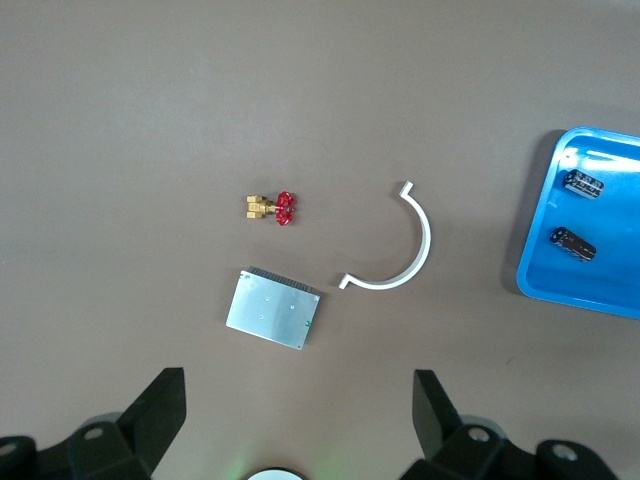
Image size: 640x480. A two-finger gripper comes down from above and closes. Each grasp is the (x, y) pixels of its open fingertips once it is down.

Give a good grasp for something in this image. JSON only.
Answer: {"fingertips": [[567, 198], [585, 170]]}

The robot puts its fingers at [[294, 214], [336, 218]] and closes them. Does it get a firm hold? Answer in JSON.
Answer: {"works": false, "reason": "misses"}

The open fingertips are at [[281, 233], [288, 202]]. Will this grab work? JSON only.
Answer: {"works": false, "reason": "finger_hits_object"}

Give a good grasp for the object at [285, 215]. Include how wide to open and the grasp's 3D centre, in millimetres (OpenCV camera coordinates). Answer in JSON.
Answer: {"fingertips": [[272, 206], [299, 208]], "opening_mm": 43, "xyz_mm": [-58, -57, 608]}

